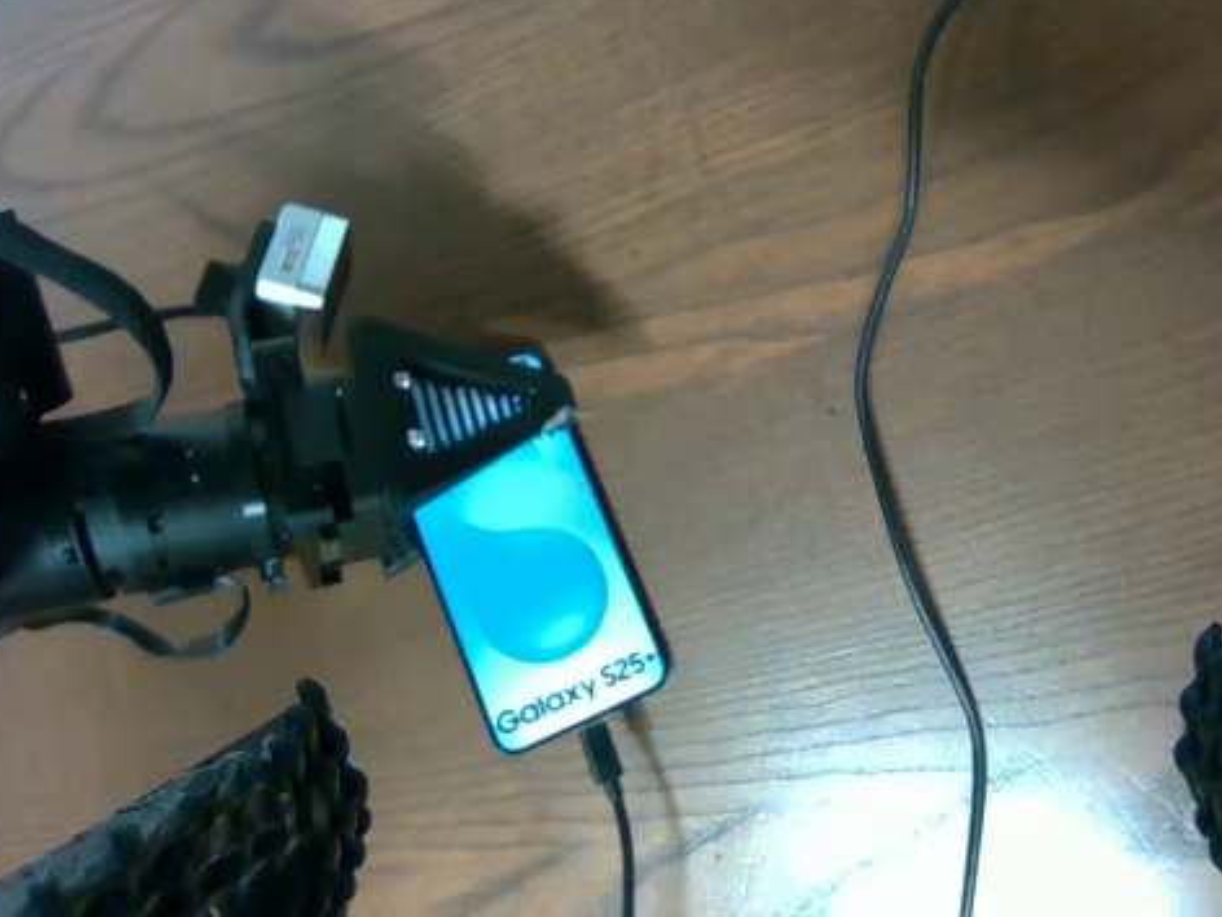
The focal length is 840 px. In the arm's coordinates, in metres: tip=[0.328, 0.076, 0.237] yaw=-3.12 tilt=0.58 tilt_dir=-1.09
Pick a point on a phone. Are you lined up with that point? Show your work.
Phone: at (544, 597)
Going straight down, the gripper lands at: (917, 588)
Offset right in the image ≈ -0.159 m
Offset up in the image ≈ -0.007 m
Image right, in the arm's axes = (cos(yaw), sin(yaw)) = (cos(-3.12), sin(-3.12)) = (-1.000, -0.022)
Image up, in the arm's axes = (-sin(yaw), cos(yaw)) = (0.022, -1.000)
Move = offset right · image right + offset up · image up = -0.159 · (-1.000, -0.022) + (-0.007) · (0.022, -1.000) = (0.159, 0.010) m
Target = tip + move = (0.328, 0.076) + (0.159, 0.010) = (0.487, 0.086) m
Distance to move = √(0.159² + 0.010²) = 0.159 m
Lined up (within 0.02 m)? 0.159 ≥ 0.02, so no
